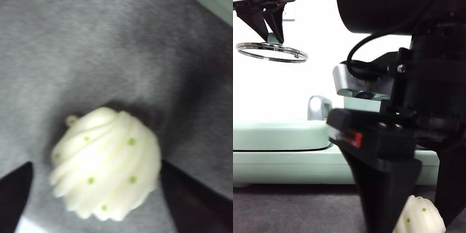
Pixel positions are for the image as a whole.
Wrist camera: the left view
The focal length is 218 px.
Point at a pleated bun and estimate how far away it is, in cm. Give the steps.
Location: (106, 162)
Edge pixels: (99, 219), (111, 108)
Size in pixels = sqrt((111 - 99)**2 + (219 - 108)**2) = 112 px
True size ~ 5.4 cm
Depth = focal length * true size / size in pixels = 218 * 5.4 / 112 = 10.5 cm
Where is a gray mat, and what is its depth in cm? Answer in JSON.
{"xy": [10, 73], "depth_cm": 12.2}
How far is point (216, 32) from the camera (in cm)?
11.1
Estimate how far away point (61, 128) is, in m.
0.126
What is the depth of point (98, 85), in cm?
12.0
